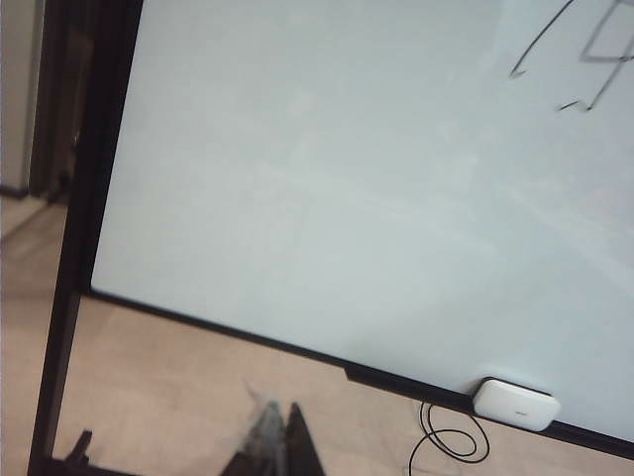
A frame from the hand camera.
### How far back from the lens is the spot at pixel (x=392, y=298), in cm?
63.1 cm.

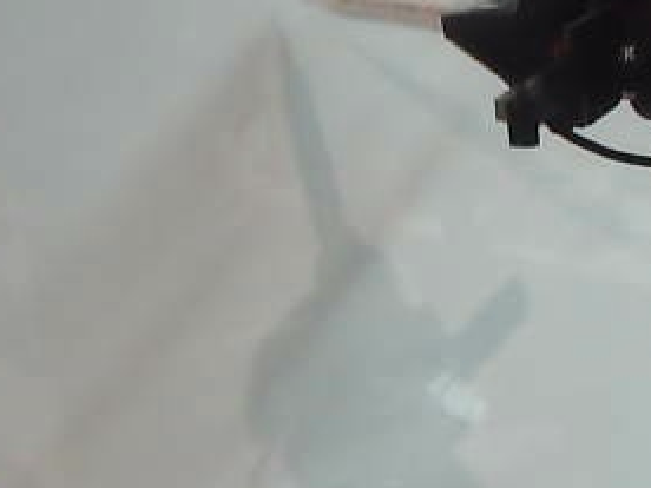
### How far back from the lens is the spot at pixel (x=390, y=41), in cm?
58.0 cm.

